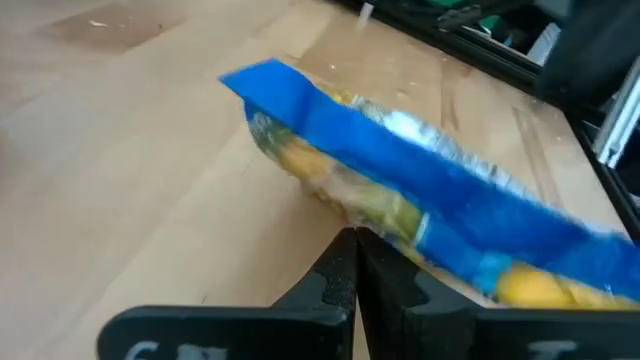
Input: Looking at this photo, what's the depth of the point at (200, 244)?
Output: 150 millimetres
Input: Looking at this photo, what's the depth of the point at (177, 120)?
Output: 195 millimetres
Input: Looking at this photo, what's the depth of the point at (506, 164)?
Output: 292 millimetres
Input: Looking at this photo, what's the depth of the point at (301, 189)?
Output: 191 millimetres
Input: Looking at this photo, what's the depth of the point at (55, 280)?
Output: 121 millimetres
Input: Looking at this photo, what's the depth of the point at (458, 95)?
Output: 358 millimetres
